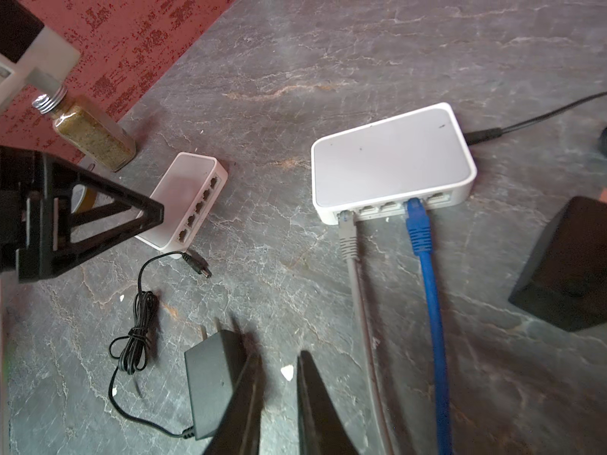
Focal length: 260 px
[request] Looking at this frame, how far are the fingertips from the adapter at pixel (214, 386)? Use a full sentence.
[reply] The adapter at pixel (214, 386) is located 0.090 metres from the end effector's fingertips.
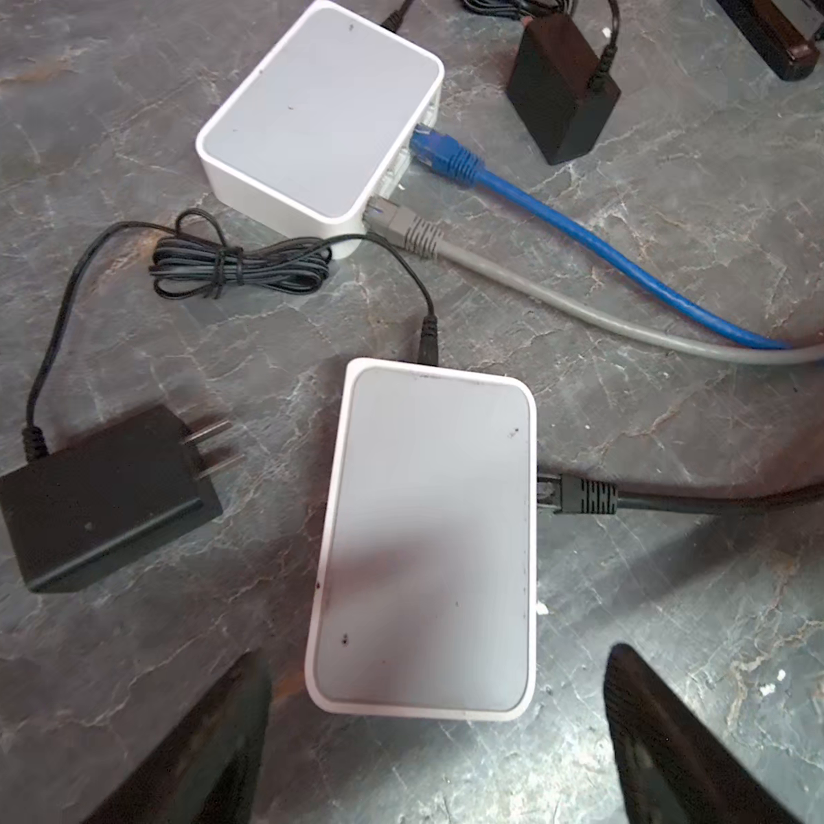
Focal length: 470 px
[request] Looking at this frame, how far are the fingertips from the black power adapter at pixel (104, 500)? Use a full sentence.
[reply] The black power adapter at pixel (104, 500) is located 0.109 metres from the end effector's fingertips.
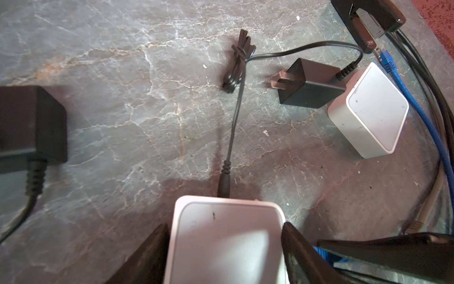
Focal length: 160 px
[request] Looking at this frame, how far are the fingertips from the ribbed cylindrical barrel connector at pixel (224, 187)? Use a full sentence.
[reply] The ribbed cylindrical barrel connector at pixel (224, 187) is located 0.030 metres from the end effector's fingertips.
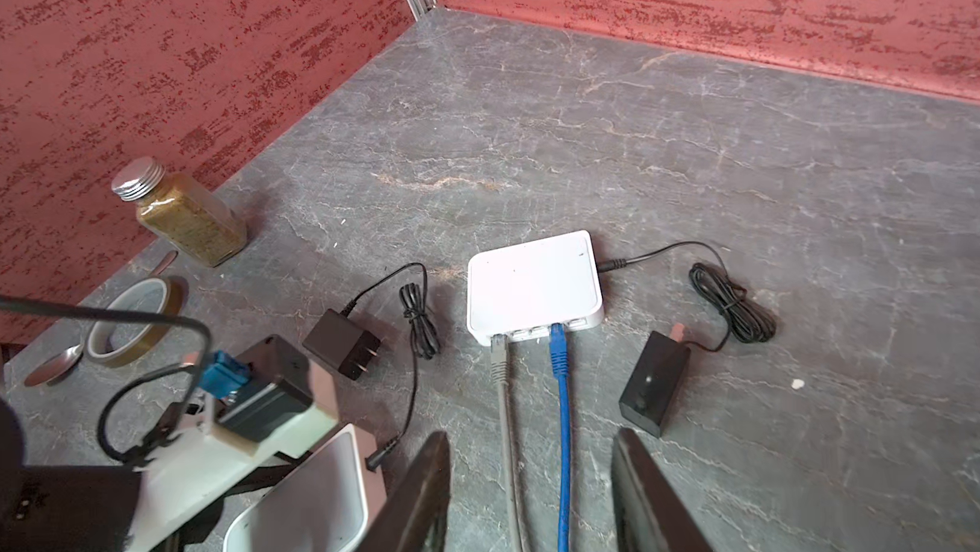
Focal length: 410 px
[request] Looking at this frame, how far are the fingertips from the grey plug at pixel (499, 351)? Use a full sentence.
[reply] The grey plug at pixel (499, 351) is located 0.209 metres from the end effector's fingertips.
